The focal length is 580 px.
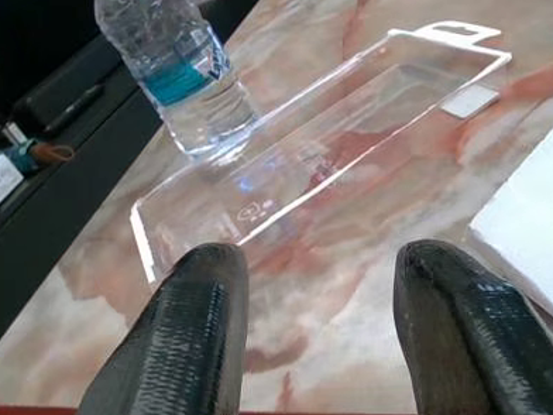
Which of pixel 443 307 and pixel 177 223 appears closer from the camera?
pixel 443 307

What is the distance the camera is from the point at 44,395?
0.822 feet

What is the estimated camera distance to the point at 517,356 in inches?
2.47

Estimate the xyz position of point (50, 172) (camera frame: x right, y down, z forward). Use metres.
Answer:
(-0.420, -0.063, 1.048)

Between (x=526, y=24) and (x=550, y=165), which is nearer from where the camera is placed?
(x=550, y=165)

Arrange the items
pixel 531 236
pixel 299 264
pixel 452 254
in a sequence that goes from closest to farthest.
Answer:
pixel 452 254
pixel 531 236
pixel 299 264

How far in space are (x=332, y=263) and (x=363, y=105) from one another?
11.6 centimetres

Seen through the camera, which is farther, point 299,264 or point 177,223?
point 177,223

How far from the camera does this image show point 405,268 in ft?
0.31

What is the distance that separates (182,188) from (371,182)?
12.3cm

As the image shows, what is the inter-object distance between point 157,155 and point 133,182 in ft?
0.10

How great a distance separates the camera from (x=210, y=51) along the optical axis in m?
0.32

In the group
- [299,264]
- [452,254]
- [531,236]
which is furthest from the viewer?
[299,264]

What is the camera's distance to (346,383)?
6.95 inches

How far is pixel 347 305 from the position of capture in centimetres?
20.2

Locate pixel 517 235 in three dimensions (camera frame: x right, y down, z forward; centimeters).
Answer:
(7.2, 0.8, 17.0)

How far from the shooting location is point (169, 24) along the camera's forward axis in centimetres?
30.3

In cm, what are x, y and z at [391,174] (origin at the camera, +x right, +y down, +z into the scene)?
(5.0, -1.4, 25.0)

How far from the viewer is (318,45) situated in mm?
424

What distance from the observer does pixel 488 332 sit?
0.07 meters

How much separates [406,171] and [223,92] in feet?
0.42

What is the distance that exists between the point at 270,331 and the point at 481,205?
0.09 meters
